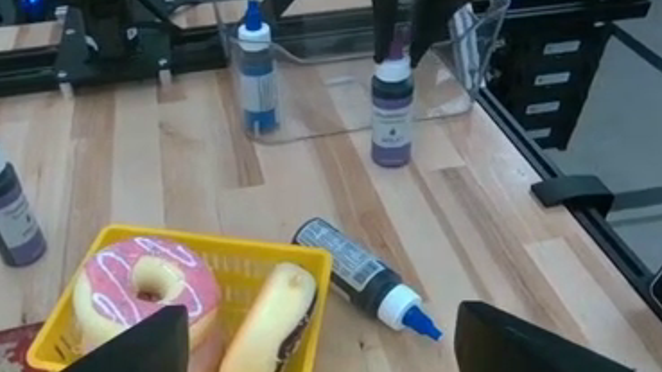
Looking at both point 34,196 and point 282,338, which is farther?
point 34,196

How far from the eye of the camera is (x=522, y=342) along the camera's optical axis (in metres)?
0.087

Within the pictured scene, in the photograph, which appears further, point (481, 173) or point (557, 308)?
point (481, 173)

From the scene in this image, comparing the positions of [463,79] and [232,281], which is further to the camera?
[463,79]

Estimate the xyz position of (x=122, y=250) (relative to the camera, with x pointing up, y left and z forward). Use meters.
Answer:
(-0.039, 0.125, 0.336)

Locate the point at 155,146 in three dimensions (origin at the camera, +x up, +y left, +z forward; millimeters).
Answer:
(37, 170, 550)

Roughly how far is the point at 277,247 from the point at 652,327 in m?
0.255

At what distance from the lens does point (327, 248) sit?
0.399m

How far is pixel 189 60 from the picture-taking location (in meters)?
0.660

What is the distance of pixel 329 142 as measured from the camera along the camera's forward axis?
0.559m

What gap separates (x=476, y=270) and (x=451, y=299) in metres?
0.036

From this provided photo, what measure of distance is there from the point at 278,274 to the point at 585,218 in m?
0.286

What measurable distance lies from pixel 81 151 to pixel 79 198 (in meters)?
0.071

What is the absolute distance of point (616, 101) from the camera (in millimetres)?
2312

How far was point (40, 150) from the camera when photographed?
1.776 ft

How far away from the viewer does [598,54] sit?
31.23 inches

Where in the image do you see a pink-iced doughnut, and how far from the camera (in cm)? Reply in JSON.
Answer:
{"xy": [149, 292], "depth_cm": 33.4}

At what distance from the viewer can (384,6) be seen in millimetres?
436
